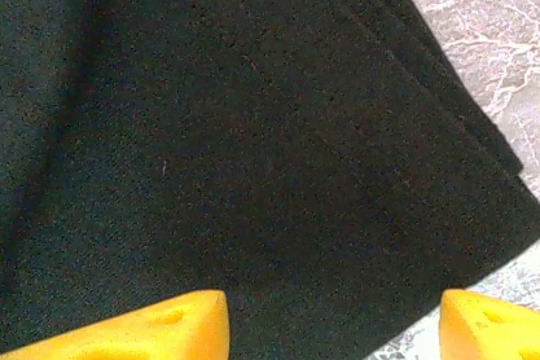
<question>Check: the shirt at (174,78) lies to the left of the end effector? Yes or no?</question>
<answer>Yes.</answer>
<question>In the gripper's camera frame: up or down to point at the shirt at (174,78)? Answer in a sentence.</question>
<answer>Judging by the wrist camera, the tool tip reaches alignment with the shirt at (174,78) by moving up.</answer>
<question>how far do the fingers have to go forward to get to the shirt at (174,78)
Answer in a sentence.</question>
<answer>Along the gripper's pointing direction, the shirt at (174,78) lies ahead of the fingertips by 3.3 centimetres.</answer>
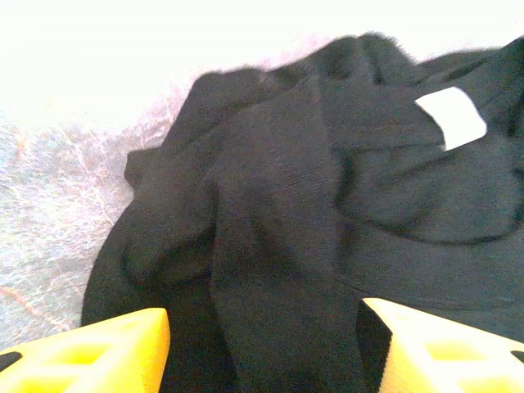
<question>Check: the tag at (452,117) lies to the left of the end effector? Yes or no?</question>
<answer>No.</answer>
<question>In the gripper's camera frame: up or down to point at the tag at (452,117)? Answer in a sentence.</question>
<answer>Judging by the wrist camera, the tool tip reaches alignment with the tag at (452,117) by moving up.</answer>
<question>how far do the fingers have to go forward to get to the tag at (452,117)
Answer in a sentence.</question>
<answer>Along the gripper's pointing direction, the tag at (452,117) lies ahead of the fingertips by 7.9 centimetres.</answer>
